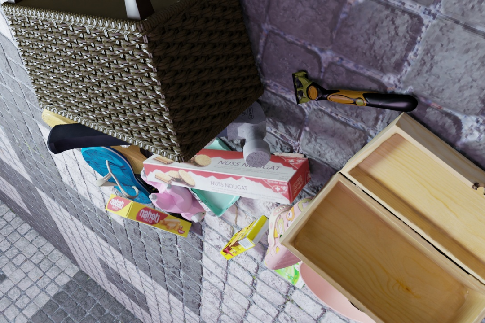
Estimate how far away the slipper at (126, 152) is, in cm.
91.5
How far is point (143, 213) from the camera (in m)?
0.973
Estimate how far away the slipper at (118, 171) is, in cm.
96.9
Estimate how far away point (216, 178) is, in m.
0.637
